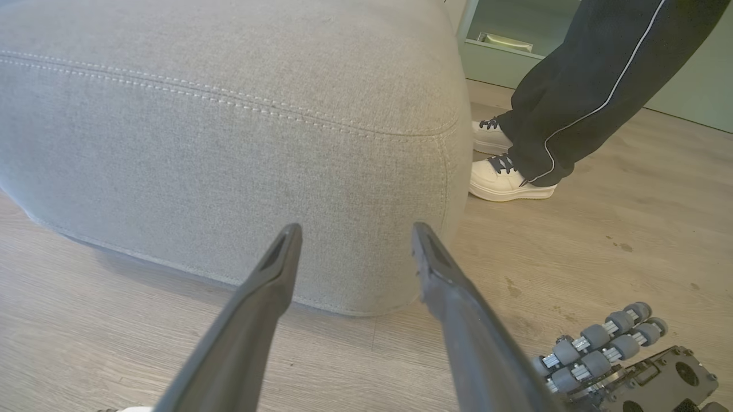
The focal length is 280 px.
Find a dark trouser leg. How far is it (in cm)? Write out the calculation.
Position in the image: (583, 86)
Edges: (571, 34), (644, 105)
Apparent size = √((644 − 571)² + (105 − 34)²) = 102 px
True size ≈ 19.7 cm
Distance = focal length × true size / apparent size = 280 × 19.7 / 102 = 54.1 cm
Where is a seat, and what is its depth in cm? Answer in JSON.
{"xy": [229, 114], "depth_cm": 20.5}
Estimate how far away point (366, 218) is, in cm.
22.5
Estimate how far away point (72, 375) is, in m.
0.33
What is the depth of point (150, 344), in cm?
37.0
